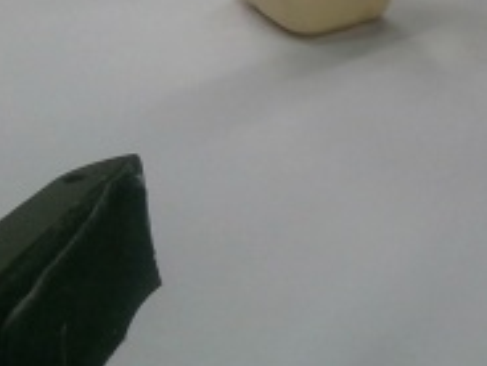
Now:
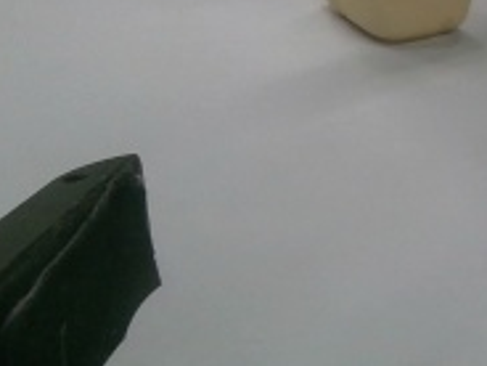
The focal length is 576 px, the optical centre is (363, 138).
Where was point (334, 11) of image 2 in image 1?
[247, 4]
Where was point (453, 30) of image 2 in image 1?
[376, 19]
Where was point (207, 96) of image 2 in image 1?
[98, 115]
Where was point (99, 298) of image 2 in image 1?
on the gripper
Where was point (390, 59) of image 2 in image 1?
[307, 57]
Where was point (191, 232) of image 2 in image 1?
hidden
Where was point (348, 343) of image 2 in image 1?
out of view
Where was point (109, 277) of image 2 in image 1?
on the gripper
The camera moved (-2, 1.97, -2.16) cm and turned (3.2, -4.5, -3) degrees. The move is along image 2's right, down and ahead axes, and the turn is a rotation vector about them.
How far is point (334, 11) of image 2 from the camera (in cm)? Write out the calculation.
In image 1: (247, 4)
Lens distortion: small
With the camera's turn undone = (247, 4) rotated by (-3.2, 4.5, 3) degrees = (301, 34)
Disparity in x = 301 − 334 = -33 px
Pixels from centre = 301 − 363 = -62 px
Depth = (focal length × move right − pixels from centre × move ahead) / disparity = (576 × (-2) − (-62) × (-2.16)) / (-33) = (-1152 − 133.92) / (-33) = -1285.92 / (-33) = 39.0 cm
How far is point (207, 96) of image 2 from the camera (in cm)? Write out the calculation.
In image 1: (98, 115)
Lens distortion: small
With the camera's turn undone = (98, 115) rotated by (-3.2, 4.5, 3) degrees = (152, 135)
Disparity in x = 152 − 207 = -55 px
Pixels from centre = 152 − 363 = -211 px
Depth = (focal length × move right − pixels from centre × move ahead) / disparity = (576 × (-2) − (-211) × (-2.16)) / (-55) = (-1152 − 455.76) / (-55) = -1607.76 / (-55) = 29.2 cm
